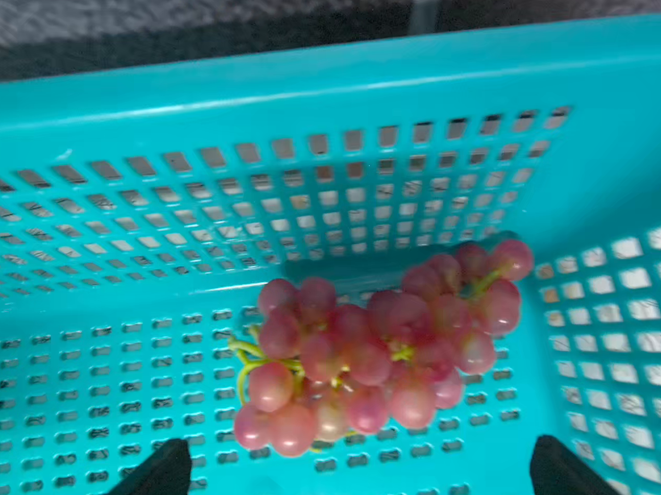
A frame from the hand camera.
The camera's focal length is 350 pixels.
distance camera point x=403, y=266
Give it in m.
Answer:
0.207 metres.
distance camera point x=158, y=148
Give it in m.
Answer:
0.118 metres.
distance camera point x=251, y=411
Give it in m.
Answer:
0.169 metres.
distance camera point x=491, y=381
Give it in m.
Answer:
0.198 metres.
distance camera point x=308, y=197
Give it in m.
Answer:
0.154 metres.
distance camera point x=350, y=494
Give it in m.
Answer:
0.189 metres.
